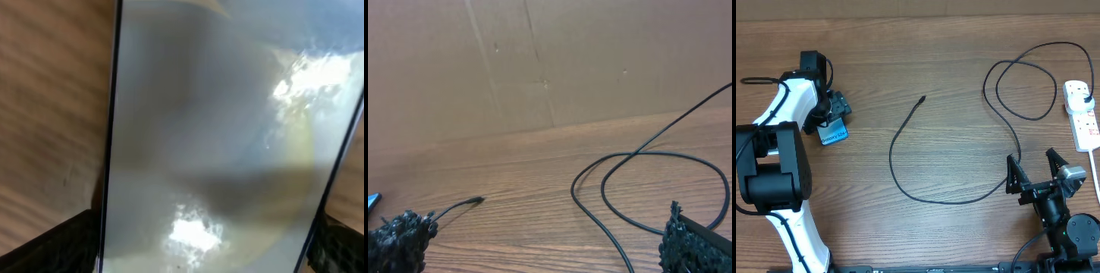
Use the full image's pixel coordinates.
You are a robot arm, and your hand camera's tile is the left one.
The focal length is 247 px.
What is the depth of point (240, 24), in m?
0.074
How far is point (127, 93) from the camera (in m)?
0.082
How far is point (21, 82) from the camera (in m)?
0.082
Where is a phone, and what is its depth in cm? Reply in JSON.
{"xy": [222, 137], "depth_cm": 8.5}
